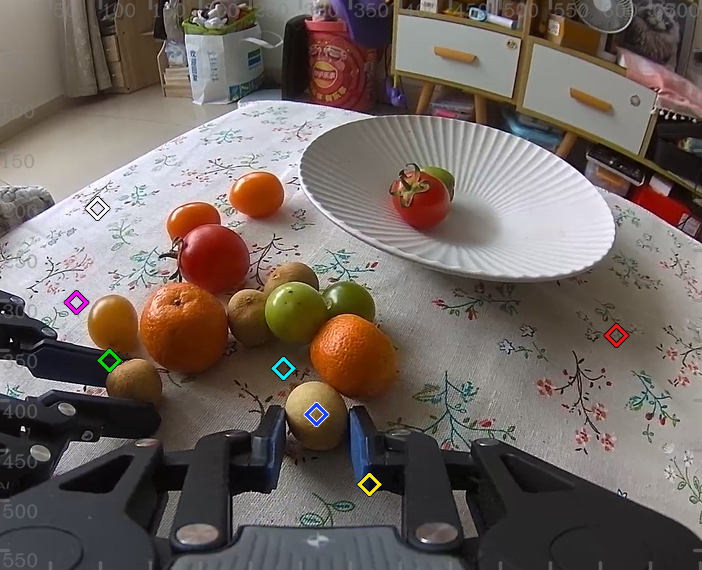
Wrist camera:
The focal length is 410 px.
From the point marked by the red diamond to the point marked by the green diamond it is 28.0 centimeters.
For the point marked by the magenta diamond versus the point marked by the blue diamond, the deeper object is the point marked by the magenta diamond.
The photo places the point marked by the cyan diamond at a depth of 18.7 centimeters.
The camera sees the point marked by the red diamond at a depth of 21.1 centimeters.
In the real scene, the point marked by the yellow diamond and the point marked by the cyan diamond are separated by 10.2 centimeters, point to point.
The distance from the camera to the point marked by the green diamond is 15.8 centimeters.
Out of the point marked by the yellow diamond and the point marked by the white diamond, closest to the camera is the point marked by the yellow diamond.
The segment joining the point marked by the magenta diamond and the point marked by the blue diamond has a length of 18.3 centimeters.
